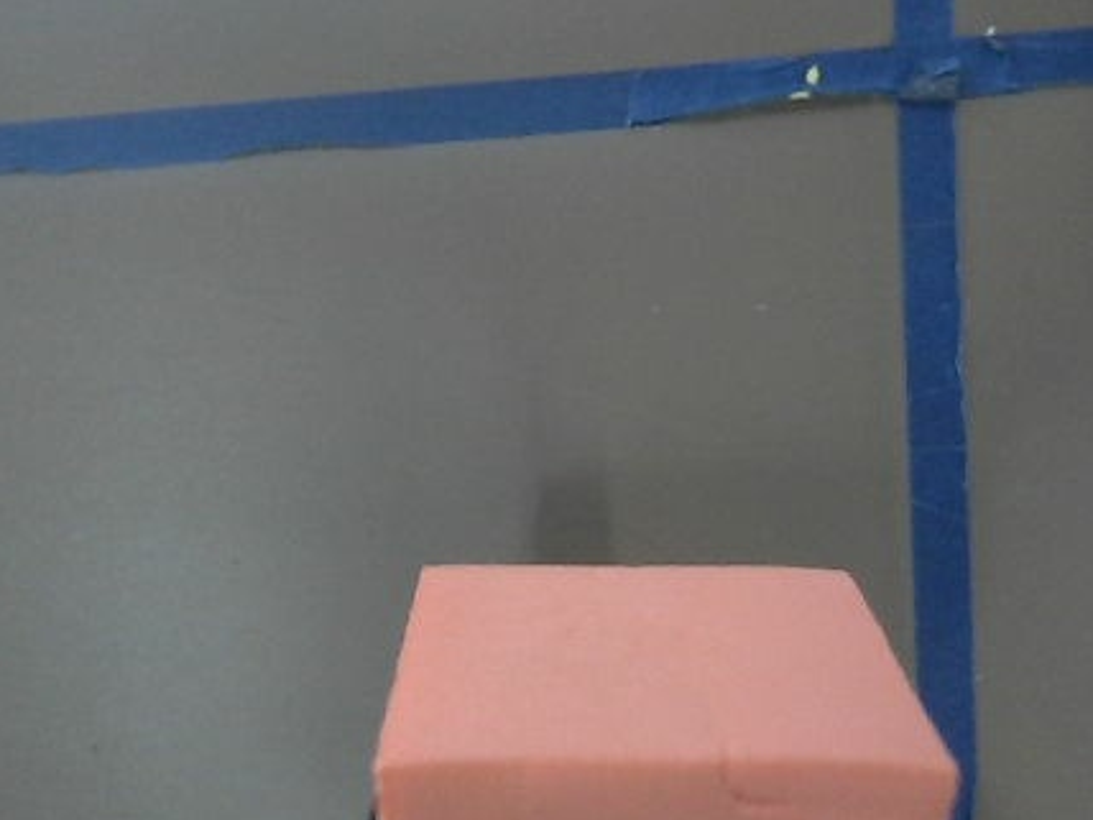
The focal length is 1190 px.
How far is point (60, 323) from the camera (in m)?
0.215
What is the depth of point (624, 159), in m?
0.205
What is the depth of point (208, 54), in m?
0.209
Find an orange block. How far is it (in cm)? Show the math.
Position in the image: (667, 780)
Opposite edges: (379, 800), (951, 800)
Size in pixels = 951 - 379 = 572 px
Real size ≈ 5.9 cm
Distance = focal length * real size / size in pixels = 1190 * 5.9 / 572 = 12.3 cm
